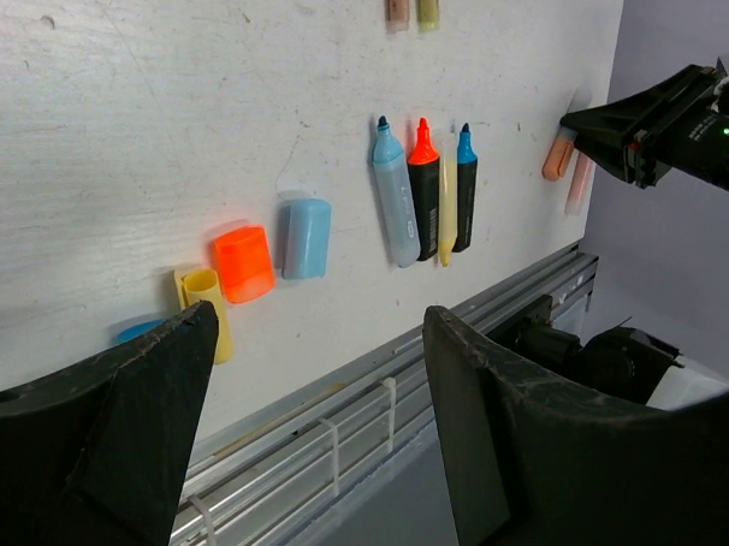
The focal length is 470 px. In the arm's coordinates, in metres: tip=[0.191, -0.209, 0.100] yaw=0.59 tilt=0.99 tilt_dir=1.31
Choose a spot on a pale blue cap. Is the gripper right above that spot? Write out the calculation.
Pale blue cap: pixel (306, 237)
Where the gripper would land: (169, 260)
Offset right in the picture ~ 0.065 m
Offset up in the picture ~ 0.001 m
Picture right, in the arm's axes = (cos(yaw), sin(yaw)) = (cos(0.59), sin(0.59)) = (0.831, 0.556)
Picture up, in the arm's axes = (-sin(yaw), cos(yaw)) = (-0.556, 0.831)
Move = offset right * picture right + offset up * picture up = 0.065 * (0.831, 0.556) + 0.001 * (-0.556, 0.831) = (0.053, 0.037) m
Goal = tip + move = (0.191, -0.209) + (0.053, 0.037) = (0.244, -0.172) m
Length of the move = sqrt(0.053**2 + 0.037**2) = 0.065 m
Lined up (within 0.02 m)? 0.065 >= 0.02, so no
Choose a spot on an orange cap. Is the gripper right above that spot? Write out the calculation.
Orange cap: pixel (244, 263)
Where the gripper would land: (169, 260)
Offset right in the picture ~ 0.030 m
Offset up in the picture ~ -0.006 m
Picture right, in the arm's axes = (cos(yaw), sin(yaw)) = (cos(0.59), sin(0.59)) = (0.831, 0.556)
Picture up, in the arm's axes = (-sin(yaw), cos(yaw)) = (-0.556, 0.831)
Move = offset right * picture right + offset up * picture up = 0.030 * (0.831, 0.556) + (-0.006) * (-0.556, 0.831) = (0.028, 0.012) m
Goal = tip + move = (0.191, -0.209) + (0.028, 0.012) = (0.219, -0.197) m
Length of the move = sqrt(0.028**2 + 0.012**2) = 0.030 m
Lined up (within 0.02 m)? 0.030 >= 0.02, so no
